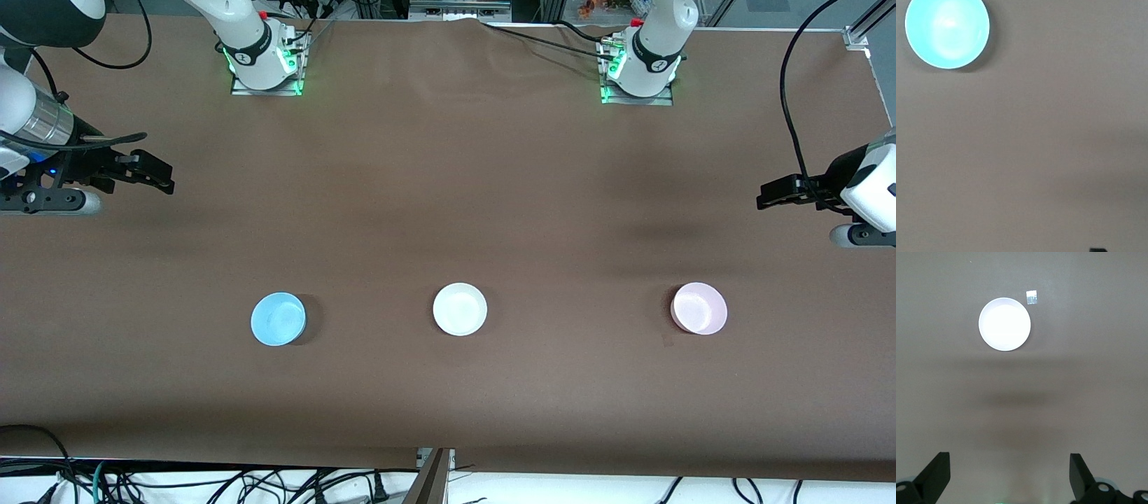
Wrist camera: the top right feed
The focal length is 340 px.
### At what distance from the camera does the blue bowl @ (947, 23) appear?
Approximately 51.9 centimeters

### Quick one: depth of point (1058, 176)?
Approximately 56.4 centimeters

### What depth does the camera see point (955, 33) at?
Approximately 52.2 centimeters

